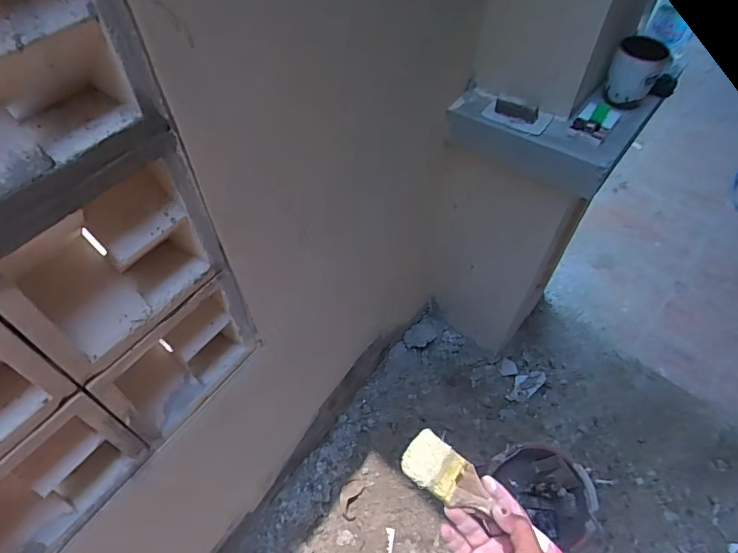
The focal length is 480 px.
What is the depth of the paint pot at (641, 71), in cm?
80.6
